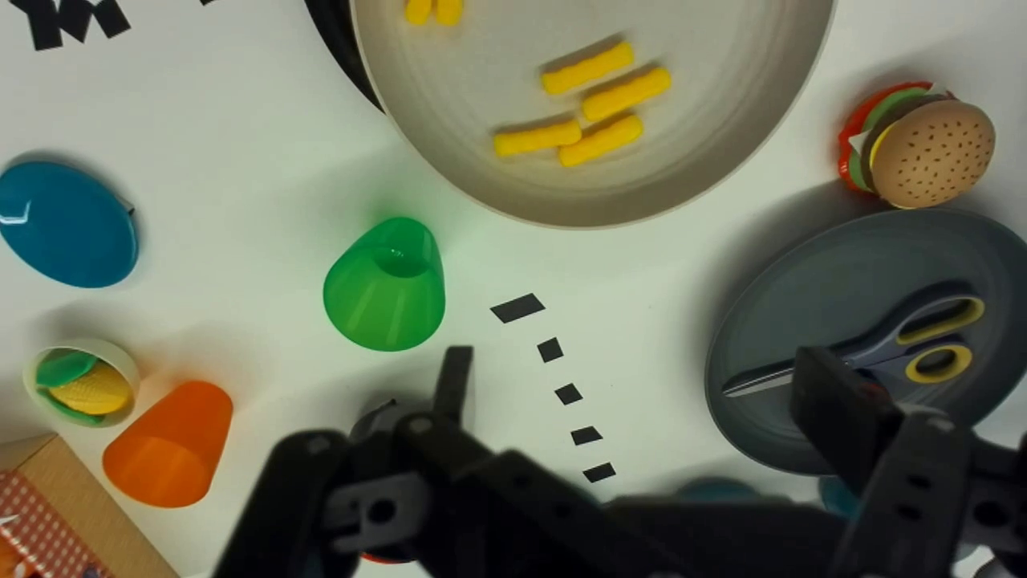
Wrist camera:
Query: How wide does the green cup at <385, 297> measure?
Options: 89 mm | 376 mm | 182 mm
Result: 89 mm
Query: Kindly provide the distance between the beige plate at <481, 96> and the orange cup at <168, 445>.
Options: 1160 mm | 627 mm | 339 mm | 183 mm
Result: 339 mm
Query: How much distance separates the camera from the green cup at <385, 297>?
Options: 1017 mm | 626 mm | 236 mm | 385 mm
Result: 385 mm
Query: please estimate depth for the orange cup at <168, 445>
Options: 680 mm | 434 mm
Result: 434 mm
